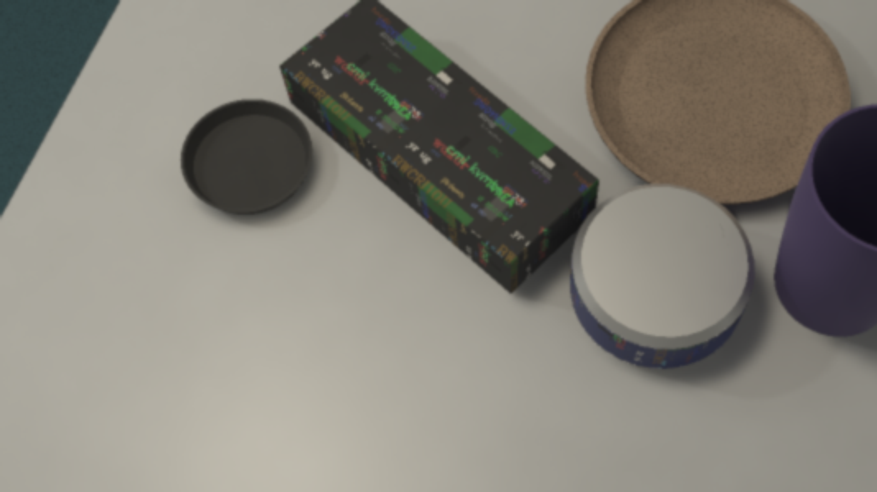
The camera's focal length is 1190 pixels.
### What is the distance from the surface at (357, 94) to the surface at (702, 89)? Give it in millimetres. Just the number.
181

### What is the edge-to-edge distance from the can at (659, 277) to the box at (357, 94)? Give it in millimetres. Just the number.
7

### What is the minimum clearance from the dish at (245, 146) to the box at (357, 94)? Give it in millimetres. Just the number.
6

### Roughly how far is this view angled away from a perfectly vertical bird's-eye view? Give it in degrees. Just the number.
27

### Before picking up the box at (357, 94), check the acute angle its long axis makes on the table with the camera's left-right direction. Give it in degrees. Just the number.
45

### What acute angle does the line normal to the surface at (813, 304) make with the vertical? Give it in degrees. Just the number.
85

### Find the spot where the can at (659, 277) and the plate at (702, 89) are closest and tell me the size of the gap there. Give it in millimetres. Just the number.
4

